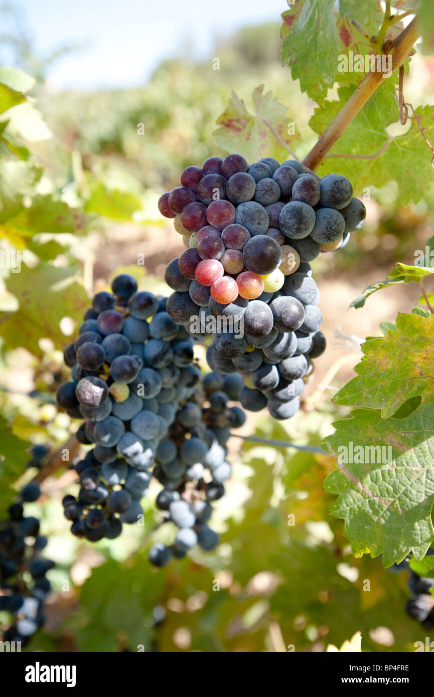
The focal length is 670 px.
- the grape cluster seen at [122, 401] width across: 5.5 cm
- more remote of the dark purple grape seen at [262, 254] and the grape cluster seen at [122, 401]: the grape cluster
- the dark purple grape seen at [262, 254] real width: 1.4 cm
- the grape stem seen at [362, 96] depth: 25.6 cm
- the grape stem seen at [362, 96] breadth: 0.6 cm
- the grape cluster seen at [122, 401] overall length: 11.9 cm
